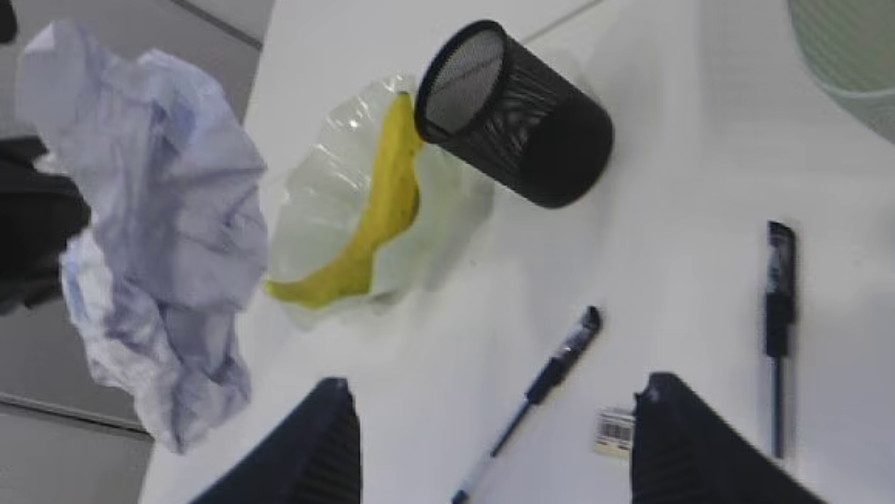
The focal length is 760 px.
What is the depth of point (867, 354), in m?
0.33
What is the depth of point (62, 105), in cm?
15.3
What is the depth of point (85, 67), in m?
0.16
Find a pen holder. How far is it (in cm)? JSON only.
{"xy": [518, 121], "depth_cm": 44.6}
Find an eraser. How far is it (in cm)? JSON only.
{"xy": [617, 432], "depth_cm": 40.6}
